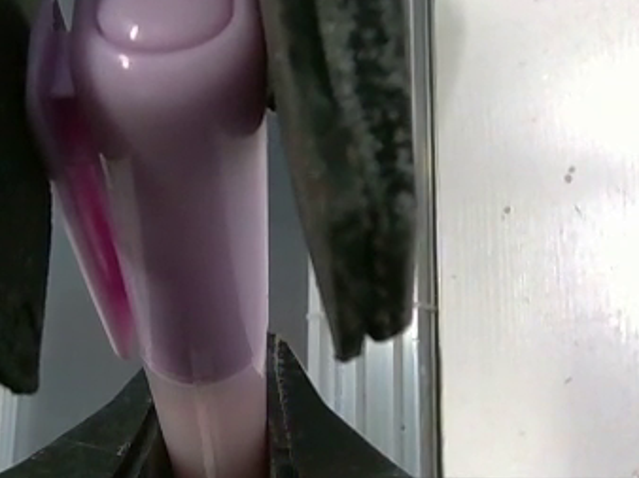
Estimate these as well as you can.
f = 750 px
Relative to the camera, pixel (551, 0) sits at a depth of 46.1 cm.
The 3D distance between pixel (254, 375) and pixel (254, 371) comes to 0.1 cm.
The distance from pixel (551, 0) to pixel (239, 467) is 42.2 cm.
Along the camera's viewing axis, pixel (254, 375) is 9.7 cm out.
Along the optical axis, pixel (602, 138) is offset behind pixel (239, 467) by 31.8 cm.
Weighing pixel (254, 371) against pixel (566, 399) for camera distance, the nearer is pixel (254, 371).
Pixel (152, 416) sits 10.2 cm from the camera.
